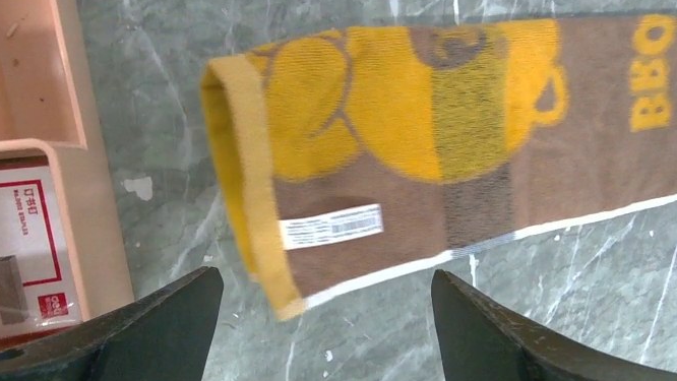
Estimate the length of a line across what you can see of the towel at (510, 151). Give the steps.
Actual span: about 13.1 cm
Edges: (477, 24), (532, 232)
Apparent span = sqrt((532 - 477)^2 + (232 - 24)^2) = 215 px
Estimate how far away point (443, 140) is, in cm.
24.6
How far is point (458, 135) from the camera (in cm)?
24.9
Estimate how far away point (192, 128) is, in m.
0.209
